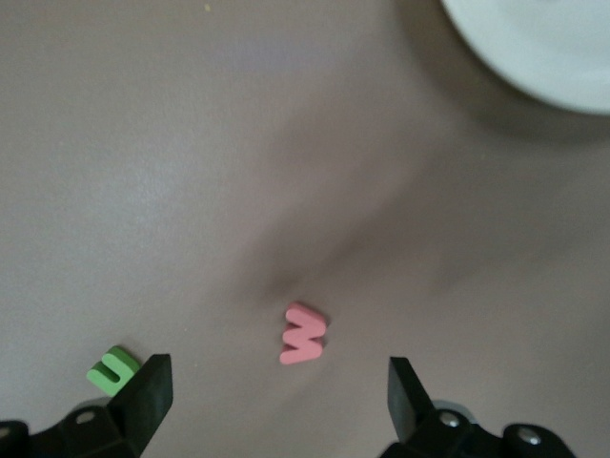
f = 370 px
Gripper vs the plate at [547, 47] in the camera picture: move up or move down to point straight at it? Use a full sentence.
Aiming the end effector at the plate requires, in the camera image, a move up.
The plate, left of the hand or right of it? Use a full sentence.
To reach the plate, the hand has to go right.
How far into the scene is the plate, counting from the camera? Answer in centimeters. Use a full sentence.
The plate lies at roughly 17.9 cm from the camera.
